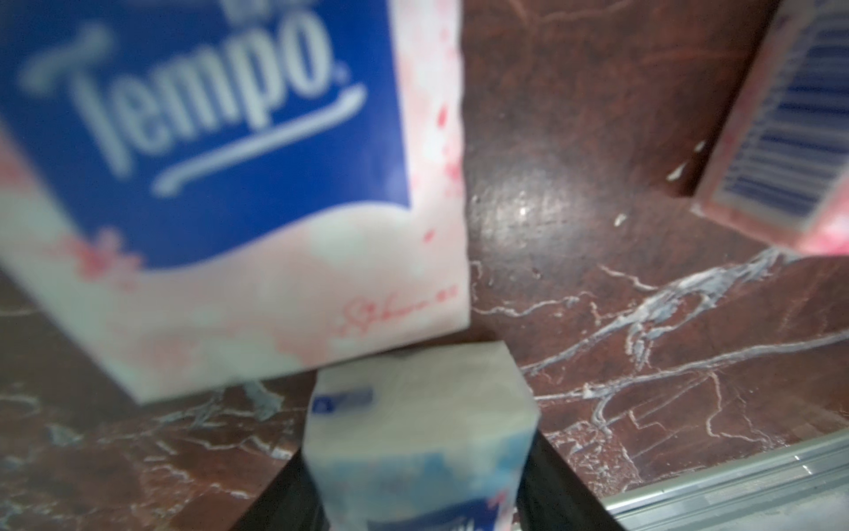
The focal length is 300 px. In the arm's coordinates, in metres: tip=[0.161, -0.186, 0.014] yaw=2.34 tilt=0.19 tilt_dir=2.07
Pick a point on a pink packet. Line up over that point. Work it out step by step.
Pink packet: pixel (774, 189)
Where the gripper would land: (421, 416)
Error right in the image ~ 0.064 m
Error up in the image ~ 0.075 m
Image right, in the arm's axes = (cos(yaw), sin(yaw)) = (cos(2.34), sin(2.34)) = (-0.696, 0.718)
Image up, in the arm's axes = (-sin(yaw), cos(yaw)) = (-0.718, -0.696)
Move = error right * image right + error up * image up = 0.064 * (-0.696, 0.718) + 0.075 * (-0.718, -0.696) = (-0.098, -0.006) m
Goal = tip + move = (0.161, -0.186) + (-0.098, -0.006) = (0.063, -0.192) m
Distance to move = sqrt((-0.098)**2 + (-0.006)**2) = 0.098 m
Lined up before the move (within 0.02 m)? 0.098 >= 0.02, so no
